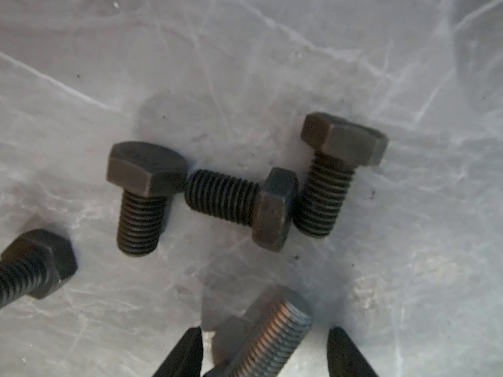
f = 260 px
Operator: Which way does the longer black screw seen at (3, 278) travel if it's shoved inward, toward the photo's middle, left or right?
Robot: right
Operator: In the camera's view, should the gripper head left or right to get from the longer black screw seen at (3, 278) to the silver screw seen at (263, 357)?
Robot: right
